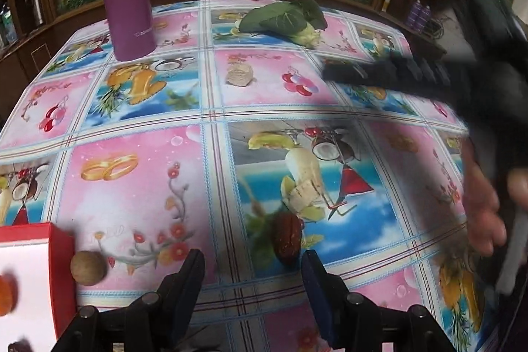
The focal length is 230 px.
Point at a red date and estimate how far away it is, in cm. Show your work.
Position in the image: (287, 238)
Opposite edges: (283, 265), (289, 210)
Apparent span = sqrt((289 - 283)^2 + (265 - 210)^2) = 55 px
Physical span: about 3.4 cm
Depth = focal length * physical span / apparent span = 230 * 3.4 / 55 = 14.2 cm
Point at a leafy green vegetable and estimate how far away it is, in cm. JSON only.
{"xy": [285, 21], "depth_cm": 26.4}
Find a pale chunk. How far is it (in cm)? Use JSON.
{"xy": [240, 74], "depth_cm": 22.8}
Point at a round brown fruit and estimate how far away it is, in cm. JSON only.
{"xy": [88, 268], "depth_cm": 10.2}
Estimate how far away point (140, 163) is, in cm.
15.8
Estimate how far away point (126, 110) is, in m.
0.185
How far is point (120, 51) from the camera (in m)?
0.222
